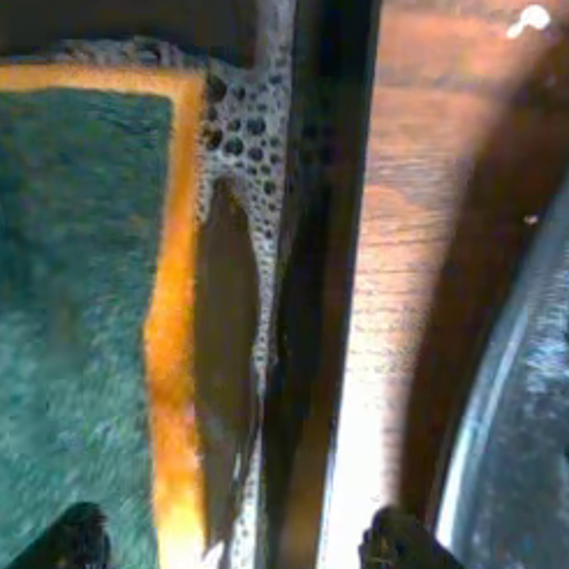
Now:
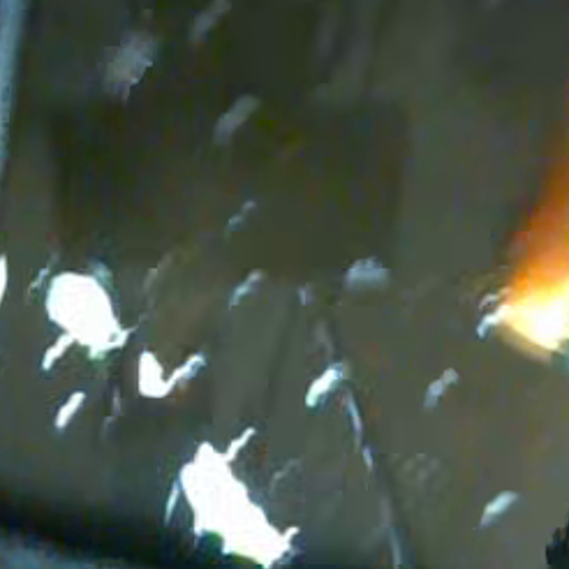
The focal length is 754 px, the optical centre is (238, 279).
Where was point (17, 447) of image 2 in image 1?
out of view
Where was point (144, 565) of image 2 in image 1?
out of view
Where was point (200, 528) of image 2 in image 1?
out of view
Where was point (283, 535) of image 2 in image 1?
out of view
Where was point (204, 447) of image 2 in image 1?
out of view
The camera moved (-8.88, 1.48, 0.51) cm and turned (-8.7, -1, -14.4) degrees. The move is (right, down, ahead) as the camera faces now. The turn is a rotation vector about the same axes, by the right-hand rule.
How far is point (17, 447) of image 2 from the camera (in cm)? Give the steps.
Same point in image 1: out of view, so can't triangulate
Depth ≈ 16.7 cm
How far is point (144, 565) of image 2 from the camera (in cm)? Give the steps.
Same point in image 1: out of view, so can't triangulate
Depth ≈ 17.8 cm
